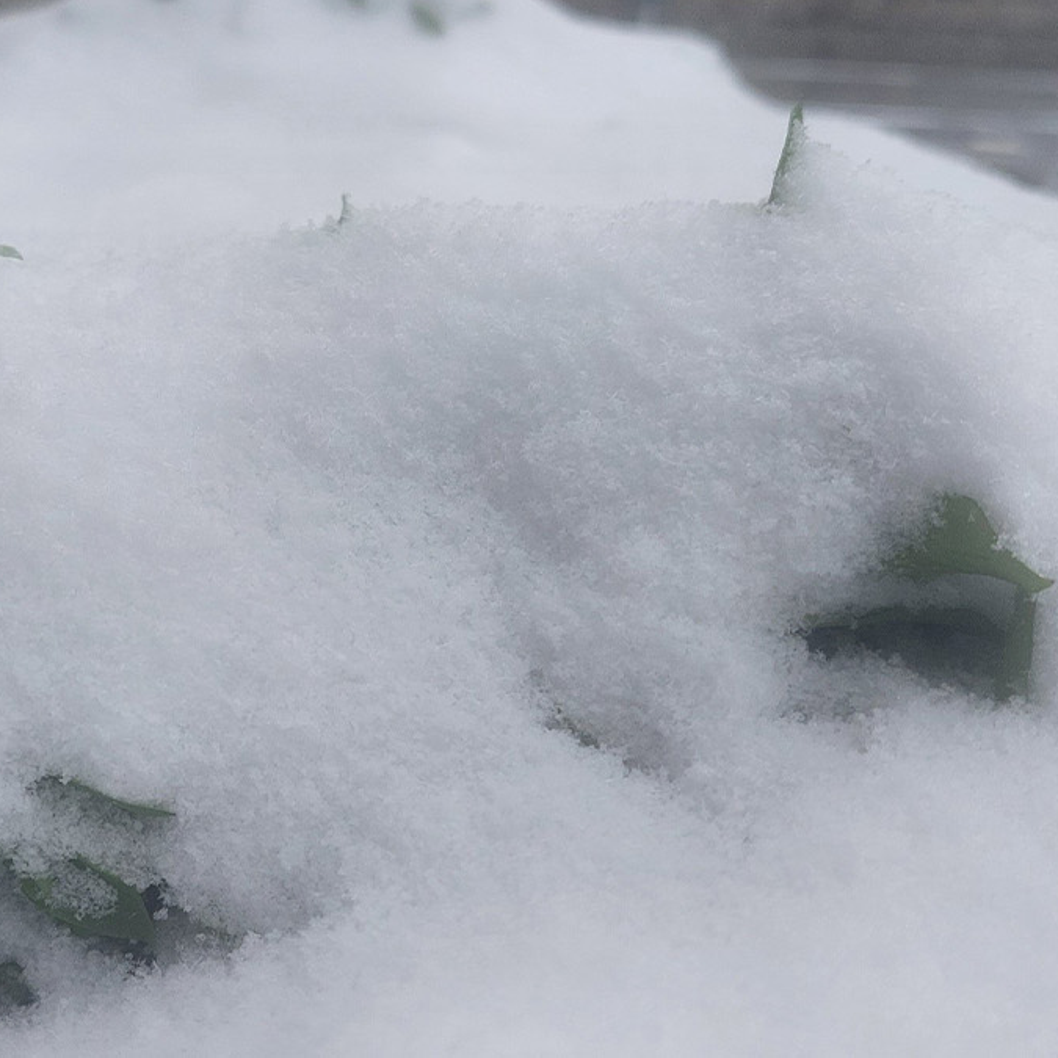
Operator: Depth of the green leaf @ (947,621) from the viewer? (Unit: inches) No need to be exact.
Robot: 14
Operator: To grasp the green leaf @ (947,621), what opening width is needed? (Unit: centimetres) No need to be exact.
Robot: 4
